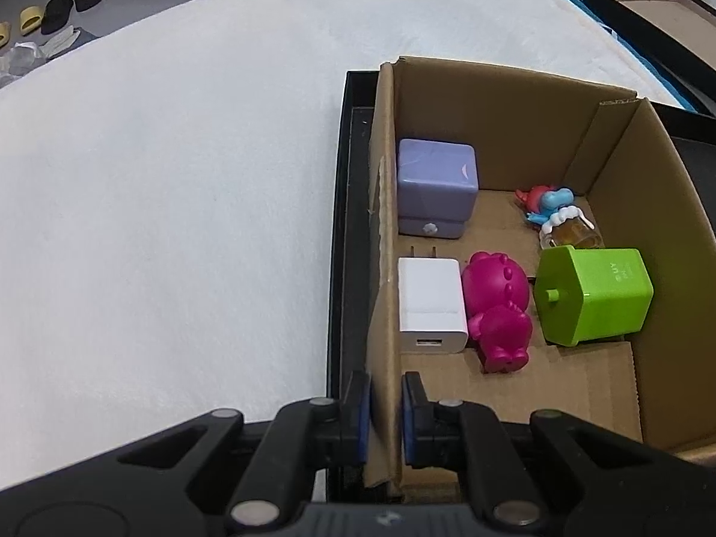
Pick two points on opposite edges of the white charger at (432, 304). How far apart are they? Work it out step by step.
Real span: about 5.0 cm
Opposite edges: (432, 258), (433, 353)
Span in pixels = sqrt((433 - 432)^2 + (353 - 258)^2) = 95 px
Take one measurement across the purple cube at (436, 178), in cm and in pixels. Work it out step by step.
Real span: about 5.5 cm
Opposite edges: (432, 236), (440, 142)
Span in pixels = sqrt((440 - 432)^2 + (236 - 142)^2) = 94 px
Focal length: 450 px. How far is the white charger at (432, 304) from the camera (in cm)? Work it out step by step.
Depth = focal length * real span / span in pixels = 450 * 5.0 / 95 = 23.7 cm
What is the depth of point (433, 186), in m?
0.233
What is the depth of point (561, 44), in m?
0.401
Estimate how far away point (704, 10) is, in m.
0.618
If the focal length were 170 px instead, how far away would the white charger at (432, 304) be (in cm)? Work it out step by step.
Depth = focal length * real span / span in pixels = 170 * 5.0 / 95 = 8.9 cm
